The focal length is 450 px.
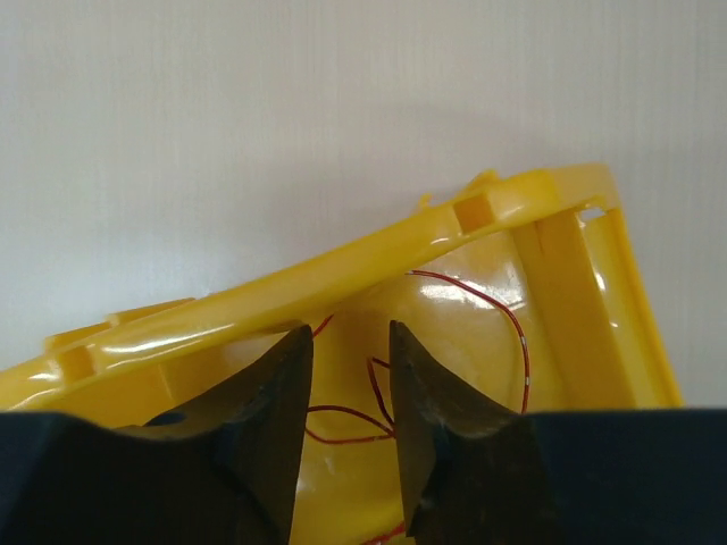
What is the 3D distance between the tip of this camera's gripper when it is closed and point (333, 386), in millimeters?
32

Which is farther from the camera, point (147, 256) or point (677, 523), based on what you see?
point (147, 256)

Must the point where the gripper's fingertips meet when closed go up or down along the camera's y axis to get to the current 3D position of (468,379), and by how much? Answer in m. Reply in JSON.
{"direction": "down", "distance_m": 0.020}

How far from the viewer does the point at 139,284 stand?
172mm

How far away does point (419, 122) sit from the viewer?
0.170 m

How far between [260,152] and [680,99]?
16.2cm

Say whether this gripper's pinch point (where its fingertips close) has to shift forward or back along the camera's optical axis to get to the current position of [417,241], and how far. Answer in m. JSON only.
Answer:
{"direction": "back", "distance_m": 0.051}

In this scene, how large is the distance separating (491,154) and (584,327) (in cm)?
7.2

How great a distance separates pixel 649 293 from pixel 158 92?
8.02 inches

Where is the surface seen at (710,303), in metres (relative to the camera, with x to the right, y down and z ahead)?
(0.135, 0.011, 0.174)

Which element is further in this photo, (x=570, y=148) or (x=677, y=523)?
(x=570, y=148)

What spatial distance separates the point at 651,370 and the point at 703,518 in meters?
0.124

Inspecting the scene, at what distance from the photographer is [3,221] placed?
0.171 meters

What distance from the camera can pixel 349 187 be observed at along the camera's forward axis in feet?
0.560

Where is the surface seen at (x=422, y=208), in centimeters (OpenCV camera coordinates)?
(2.1, -2.5, 16.9)

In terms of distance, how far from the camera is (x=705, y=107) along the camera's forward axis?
0.171 meters

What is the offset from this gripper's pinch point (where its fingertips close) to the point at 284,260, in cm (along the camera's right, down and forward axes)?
(-2.6, -2.5, 2.3)

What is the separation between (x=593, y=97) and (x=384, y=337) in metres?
0.122

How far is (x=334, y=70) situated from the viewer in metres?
0.169

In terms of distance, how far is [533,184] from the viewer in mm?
102

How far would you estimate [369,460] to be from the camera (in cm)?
17.3

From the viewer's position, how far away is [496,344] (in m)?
0.170

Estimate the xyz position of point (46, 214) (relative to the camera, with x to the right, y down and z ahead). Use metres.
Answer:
(-0.123, -0.024, 0.171)

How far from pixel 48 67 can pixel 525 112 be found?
182mm
